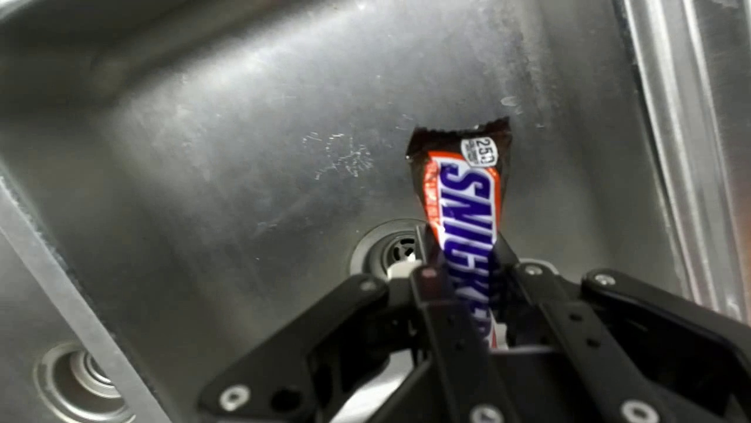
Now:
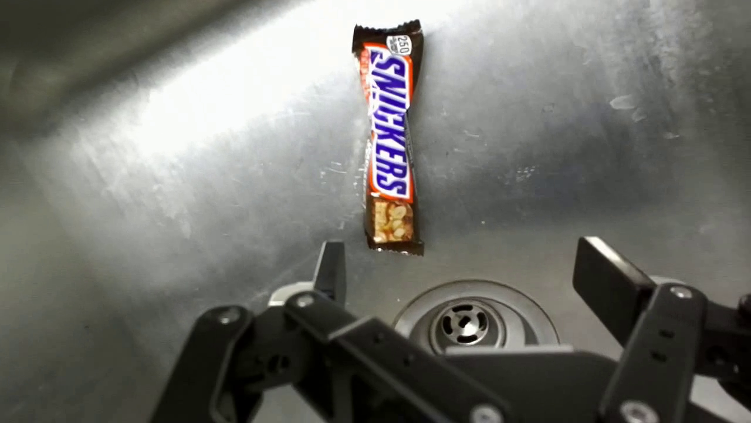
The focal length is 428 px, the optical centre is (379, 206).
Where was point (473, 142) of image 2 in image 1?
[409, 123]
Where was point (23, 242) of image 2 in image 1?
[103, 180]
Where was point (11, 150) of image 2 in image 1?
[89, 116]
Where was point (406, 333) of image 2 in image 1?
[362, 256]
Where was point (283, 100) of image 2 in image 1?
[278, 87]
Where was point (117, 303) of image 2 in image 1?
[159, 224]
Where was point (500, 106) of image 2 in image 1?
[427, 99]
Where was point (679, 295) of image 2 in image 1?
on the gripper
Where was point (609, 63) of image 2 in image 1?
[500, 74]
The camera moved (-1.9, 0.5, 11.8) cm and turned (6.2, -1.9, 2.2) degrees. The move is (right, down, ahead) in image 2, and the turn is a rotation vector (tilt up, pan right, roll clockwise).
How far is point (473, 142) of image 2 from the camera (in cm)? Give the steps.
In image 1: (409, 123)
Lens distortion: small
Without the rotation = (409, 123) rotated by (-6.2, 1.9, -2.2) degrees = (420, 169)
Shift in x = 420 - 473 = -53 px
Pixels from centre = 420 - 379 = 41 px
Depth = (focal length * move right - pixels from centre * move ahead) / shift = (428 * (-1.9) - 41 * 11.8) / (-53) = (-813.2 - 483.8) / (-53) = -1297 / (-53) = 24.5 cm
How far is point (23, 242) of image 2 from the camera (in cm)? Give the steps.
In image 1: (103, 180)
Lens distortion: small
Without the rotation = (103, 180) rotated by (-6.2, 1.9, -2.2) degrees = (123, 237)
Shift in x = 123 - 23 = 100 px
Pixels from centre = 123 - 379 = -256 px
Depth = (focal length * move right - pixels from centre * move ahead) / shift = (428 * (-1.9) - (-256) * 11.8) / 100 = (-813.2 - (-3020.8)) / 100 = 2207.6 / 100 = 22.1 cm
